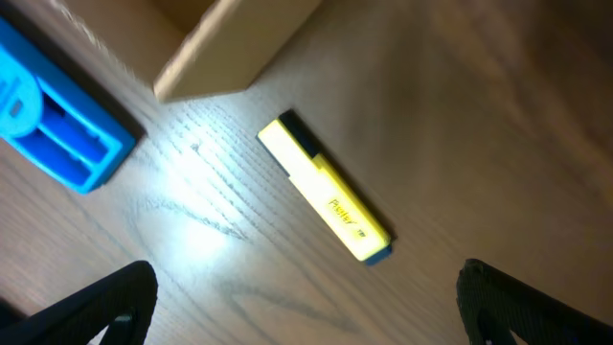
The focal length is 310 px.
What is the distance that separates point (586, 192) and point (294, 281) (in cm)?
20.2

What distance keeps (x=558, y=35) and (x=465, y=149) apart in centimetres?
7.7

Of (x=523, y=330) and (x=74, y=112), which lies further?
(x=74, y=112)

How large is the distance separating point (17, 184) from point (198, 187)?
0.472ft

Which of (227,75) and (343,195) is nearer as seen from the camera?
(227,75)

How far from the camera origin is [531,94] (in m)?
0.181

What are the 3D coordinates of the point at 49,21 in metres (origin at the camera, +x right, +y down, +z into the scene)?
(-0.161, -0.095, 0.195)

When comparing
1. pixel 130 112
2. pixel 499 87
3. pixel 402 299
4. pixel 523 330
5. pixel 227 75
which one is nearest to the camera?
pixel 523 330

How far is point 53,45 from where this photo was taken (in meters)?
0.200

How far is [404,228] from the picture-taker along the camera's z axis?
0.213m

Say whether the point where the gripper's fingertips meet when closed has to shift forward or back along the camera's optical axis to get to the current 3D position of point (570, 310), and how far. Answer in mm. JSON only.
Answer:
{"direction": "back", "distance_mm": 32}

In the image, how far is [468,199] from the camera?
0.667 feet

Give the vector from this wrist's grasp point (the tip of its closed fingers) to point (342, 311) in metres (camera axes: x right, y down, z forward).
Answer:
(0.030, 0.074, 0.144)

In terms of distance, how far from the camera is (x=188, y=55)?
93 mm

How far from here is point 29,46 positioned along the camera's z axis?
194mm

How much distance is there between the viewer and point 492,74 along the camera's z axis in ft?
0.591

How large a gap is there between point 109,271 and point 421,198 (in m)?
0.248

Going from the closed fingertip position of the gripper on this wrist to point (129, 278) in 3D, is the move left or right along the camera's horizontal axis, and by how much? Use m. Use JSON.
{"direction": "left", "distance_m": 0.047}

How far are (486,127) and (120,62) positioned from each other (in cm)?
19.3

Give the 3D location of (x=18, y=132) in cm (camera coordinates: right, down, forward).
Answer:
(-18.0, -2.4, 19.4)

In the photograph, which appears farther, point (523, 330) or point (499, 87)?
point (499, 87)

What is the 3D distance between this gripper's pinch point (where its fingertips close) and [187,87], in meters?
0.076

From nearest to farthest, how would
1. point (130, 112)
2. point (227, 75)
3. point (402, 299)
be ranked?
1. point (227, 75)
2. point (130, 112)
3. point (402, 299)

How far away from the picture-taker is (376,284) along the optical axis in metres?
0.228

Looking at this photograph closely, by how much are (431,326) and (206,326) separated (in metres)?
0.179

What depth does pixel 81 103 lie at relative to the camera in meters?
0.195

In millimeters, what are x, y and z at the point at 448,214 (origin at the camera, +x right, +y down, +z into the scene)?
(97, 29, 207)
